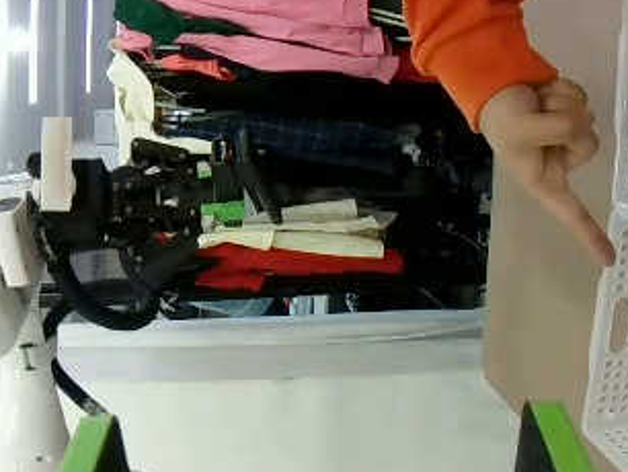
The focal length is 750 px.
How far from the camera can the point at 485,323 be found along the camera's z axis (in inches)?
41.63

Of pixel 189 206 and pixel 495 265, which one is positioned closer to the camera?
pixel 189 206

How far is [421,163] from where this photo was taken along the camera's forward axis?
2.10m

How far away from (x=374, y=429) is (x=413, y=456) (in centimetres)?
15.4

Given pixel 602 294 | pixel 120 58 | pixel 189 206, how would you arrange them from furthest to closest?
pixel 120 58, pixel 189 206, pixel 602 294

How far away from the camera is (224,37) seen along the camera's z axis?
1834 mm

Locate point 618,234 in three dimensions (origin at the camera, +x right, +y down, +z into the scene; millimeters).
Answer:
(258, 0, 596)

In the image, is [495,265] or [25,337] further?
[495,265]

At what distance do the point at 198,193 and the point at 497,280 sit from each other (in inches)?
19.90

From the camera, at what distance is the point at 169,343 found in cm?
224.2

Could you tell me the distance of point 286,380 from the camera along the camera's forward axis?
79.33 inches

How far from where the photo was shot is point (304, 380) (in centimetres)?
202.3

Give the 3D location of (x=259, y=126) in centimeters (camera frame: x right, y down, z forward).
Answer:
(-14.1, -28.4, 191.3)

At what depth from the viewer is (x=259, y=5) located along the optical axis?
1.80 metres

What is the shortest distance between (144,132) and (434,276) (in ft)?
3.74

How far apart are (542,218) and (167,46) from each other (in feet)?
4.15

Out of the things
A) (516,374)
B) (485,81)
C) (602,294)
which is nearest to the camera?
(485,81)

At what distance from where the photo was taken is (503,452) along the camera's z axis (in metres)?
2.15

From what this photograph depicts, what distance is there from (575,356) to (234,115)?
1326mm

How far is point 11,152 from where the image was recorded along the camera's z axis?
182.19 inches

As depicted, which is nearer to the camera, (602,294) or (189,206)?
(602,294)

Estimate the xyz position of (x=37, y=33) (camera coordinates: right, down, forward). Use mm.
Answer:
(-2011, -1459, 5033)

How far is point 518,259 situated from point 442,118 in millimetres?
1131
